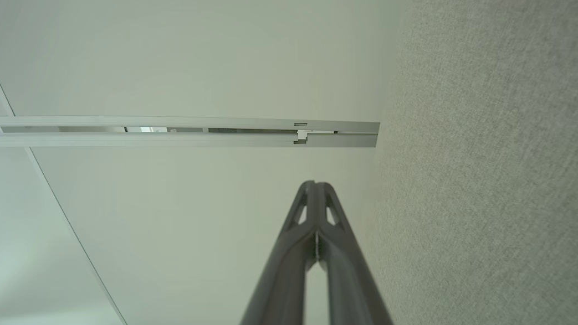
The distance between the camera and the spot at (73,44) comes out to 43.2 centimeters.
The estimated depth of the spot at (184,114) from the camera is 42.1 centimeters.
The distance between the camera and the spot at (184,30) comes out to 38.7 centimeters.
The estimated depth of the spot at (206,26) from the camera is 39.2 centimeters.
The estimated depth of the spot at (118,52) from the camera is 41.8 centimeters.
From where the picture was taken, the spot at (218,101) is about 41.4 centimeters away.
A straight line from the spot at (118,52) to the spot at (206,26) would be 14.3 centimeters long.
